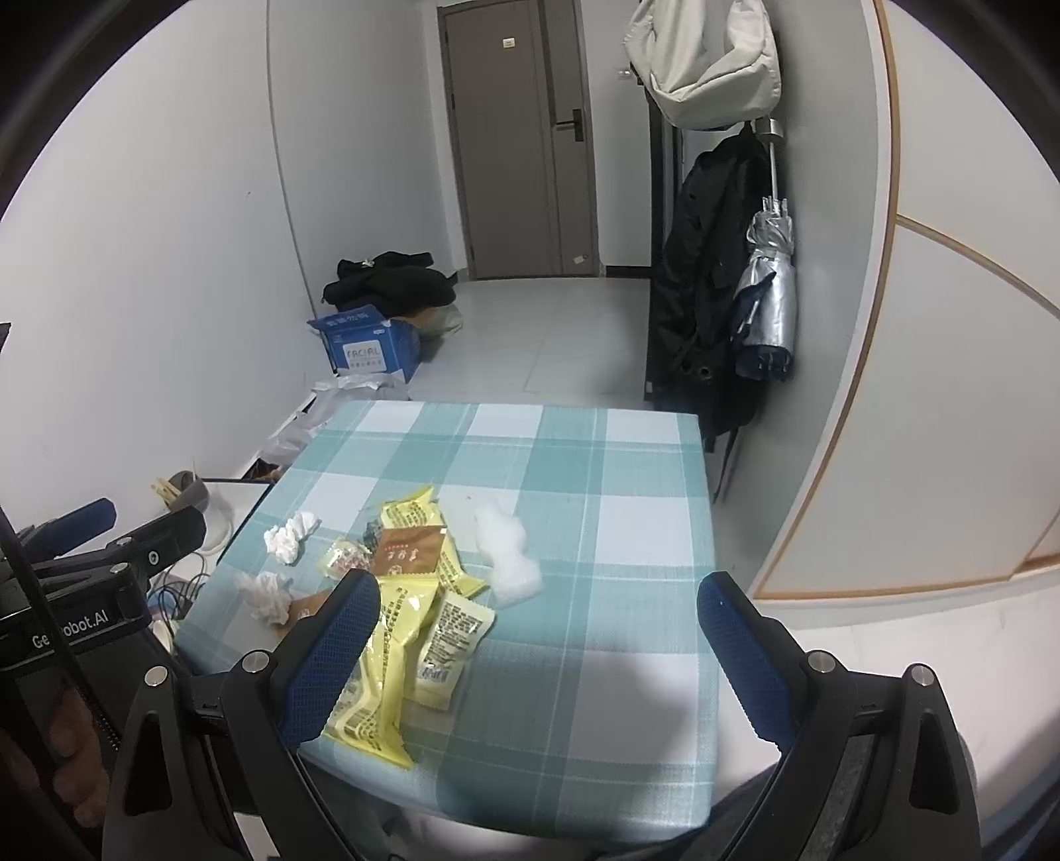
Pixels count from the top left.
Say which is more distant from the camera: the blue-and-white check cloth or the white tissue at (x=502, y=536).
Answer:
The white tissue.
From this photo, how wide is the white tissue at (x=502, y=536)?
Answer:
0.030 meters.
